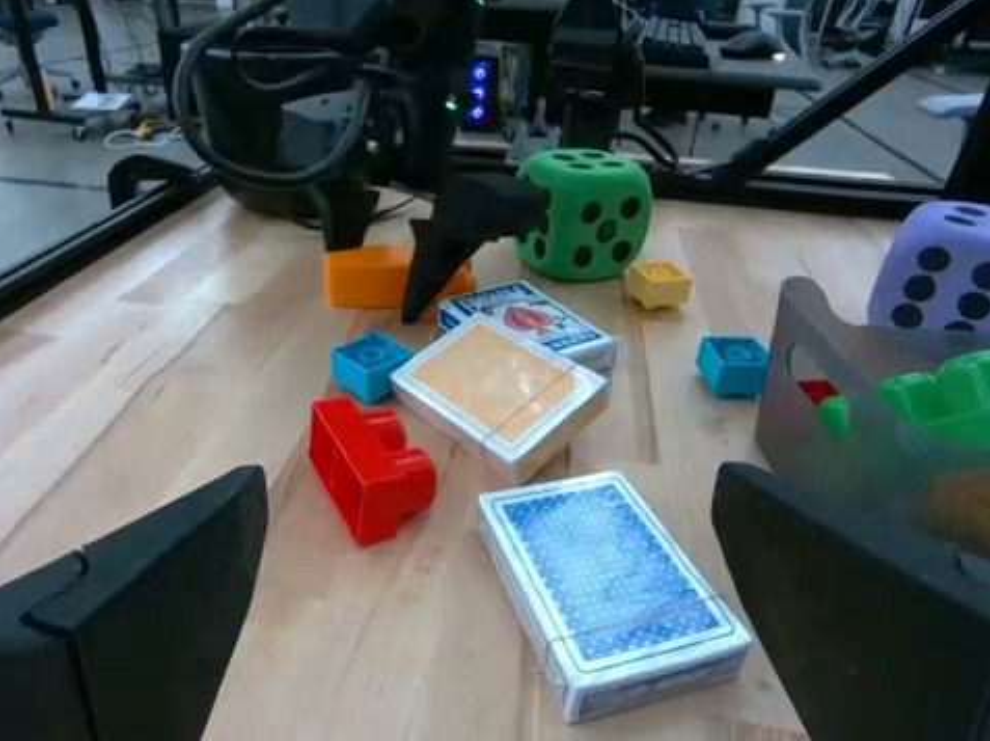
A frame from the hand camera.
For alignment with the gripper, which side of the frame should the orange block @ (368, 270) be shifted toward?
Right
Is the tool center point of the end effector to the left of the blue block @ (368, 358)?
Nope
Keeping the orange block @ (368, 270) where it is, which way must the green die be moved to reach it, right or left?
Left
